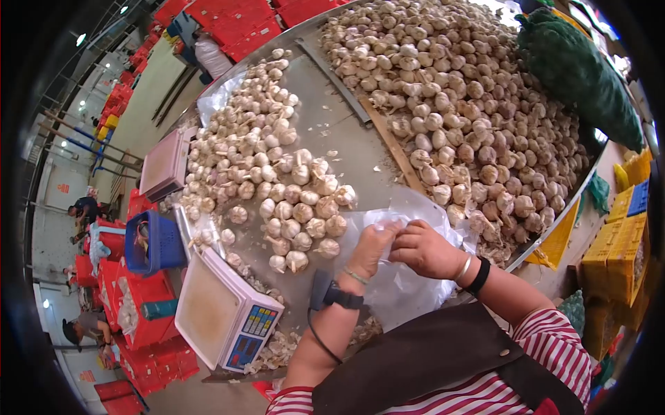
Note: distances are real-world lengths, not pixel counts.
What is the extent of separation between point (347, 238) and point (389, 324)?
0.794 feet

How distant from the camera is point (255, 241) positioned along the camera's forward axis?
0.607 meters

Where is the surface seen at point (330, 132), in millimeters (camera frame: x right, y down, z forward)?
(-28, -229, 604)

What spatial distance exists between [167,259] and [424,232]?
0.823 meters

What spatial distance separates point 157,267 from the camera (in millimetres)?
501

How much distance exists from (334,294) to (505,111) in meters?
0.660

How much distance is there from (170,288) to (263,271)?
953mm

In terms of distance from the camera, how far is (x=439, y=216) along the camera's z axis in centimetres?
39.8

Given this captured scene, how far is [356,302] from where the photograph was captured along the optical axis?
0.339 m

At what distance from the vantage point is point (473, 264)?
0.302m

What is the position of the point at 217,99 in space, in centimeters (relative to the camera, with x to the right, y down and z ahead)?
(-53.2, -47.5, 71.7)

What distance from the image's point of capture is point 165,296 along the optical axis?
81.6 cm

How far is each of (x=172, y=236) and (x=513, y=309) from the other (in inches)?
39.77

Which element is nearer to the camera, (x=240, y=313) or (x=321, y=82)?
(x=240, y=313)

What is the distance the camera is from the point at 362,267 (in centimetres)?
34.8

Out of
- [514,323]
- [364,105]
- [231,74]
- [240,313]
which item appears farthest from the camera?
[231,74]

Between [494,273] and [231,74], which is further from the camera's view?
[231,74]

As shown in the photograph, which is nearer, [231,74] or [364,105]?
[364,105]

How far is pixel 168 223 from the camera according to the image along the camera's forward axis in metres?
0.598

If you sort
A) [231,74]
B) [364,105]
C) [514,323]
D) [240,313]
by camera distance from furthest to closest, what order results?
1. [231,74]
2. [364,105]
3. [240,313]
4. [514,323]

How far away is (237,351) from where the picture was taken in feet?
1.568

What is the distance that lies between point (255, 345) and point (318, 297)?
0.390 meters

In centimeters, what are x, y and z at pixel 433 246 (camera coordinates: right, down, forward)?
(14.9, 6.0, 31.1)
